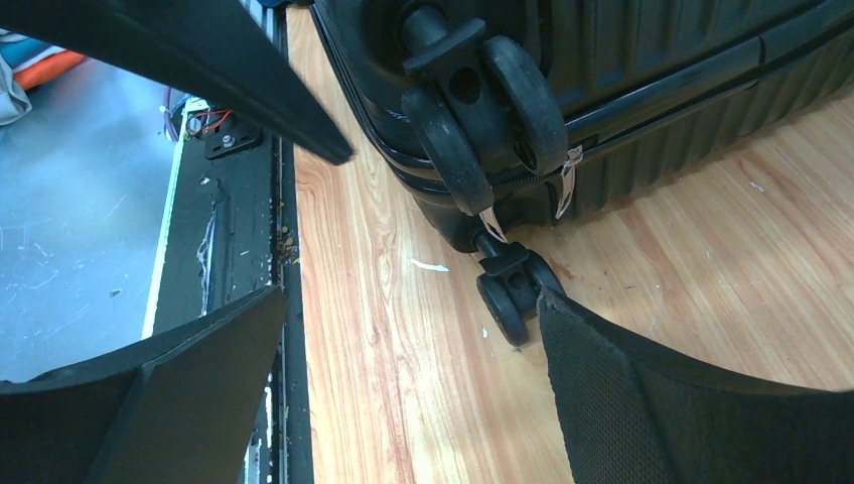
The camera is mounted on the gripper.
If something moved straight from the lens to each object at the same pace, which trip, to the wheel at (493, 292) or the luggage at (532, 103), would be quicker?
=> The luggage.
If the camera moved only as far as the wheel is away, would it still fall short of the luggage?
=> No.
